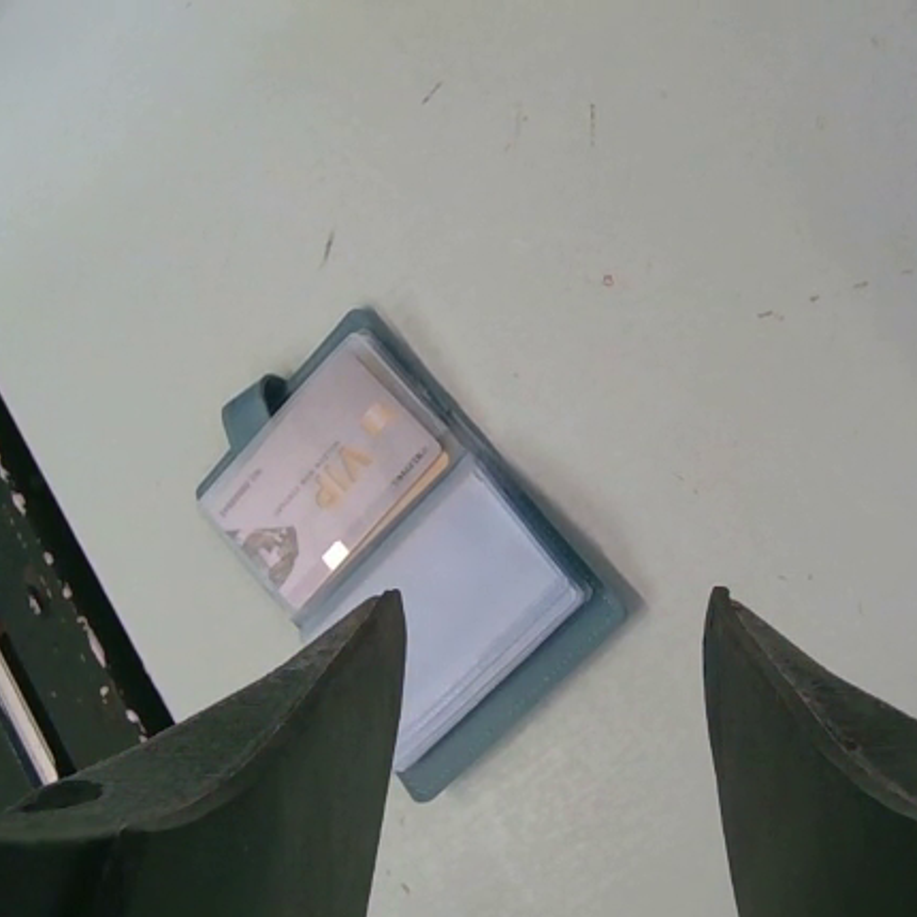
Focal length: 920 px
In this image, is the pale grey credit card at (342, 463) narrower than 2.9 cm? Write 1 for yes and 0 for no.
0

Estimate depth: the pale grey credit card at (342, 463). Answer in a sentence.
The range from the camera to the pale grey credit card at (342, 463) is 34.1 cm.

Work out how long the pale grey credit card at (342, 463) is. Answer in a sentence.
A ruler laid along the pale grey credit card at (342, 463) would read about 8.4 cm.

